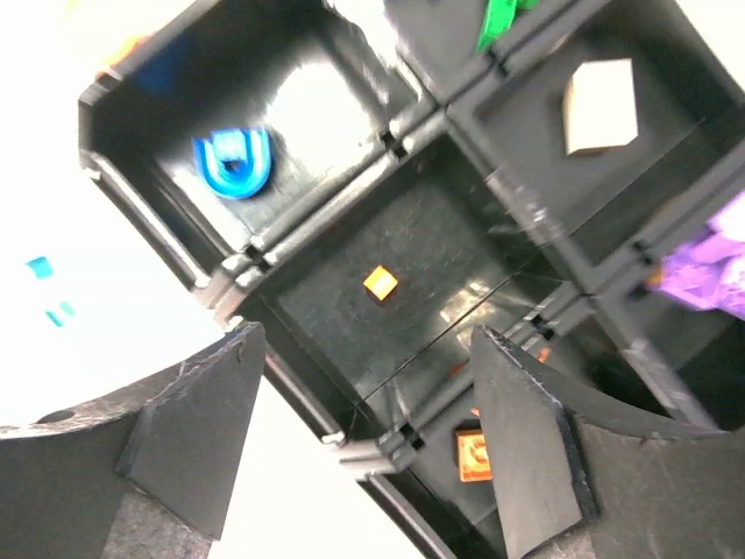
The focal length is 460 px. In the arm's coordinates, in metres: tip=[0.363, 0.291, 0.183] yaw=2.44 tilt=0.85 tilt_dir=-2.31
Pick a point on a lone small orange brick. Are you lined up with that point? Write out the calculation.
Lone small orange brick: at (378, 282)
Where the gripper would land, going straight down: (366, 298)
Gap right in the image ~ 0.009 m
Gap up in the image ~ 0.011 m
Image right, in the arm's axes = (cos(yaw), sin(yaw)) = (cos(2.44), sin(2.44)) = (-0.764, 0.645)
Image up, in the arm's axes = (-sin(yaw), cos(yaw)) = (-0.645, -0.764)
Move = gap right * image right + gap up * image up = 0.009 * (-0.764, 0.645) + 0.011 * (-0.645, -0.764) = (-0.014, -0.003) m
Target = tip + move = (0.363, 0.291) + (-0.014, -0.003) = (0.349, 0.288) m
Distance to move = sqrt((-0.014)**2 + (-0.003)**2) = 0.014 m
Lined up (within 0.02 m)? 0.014 < 0.02, so yes
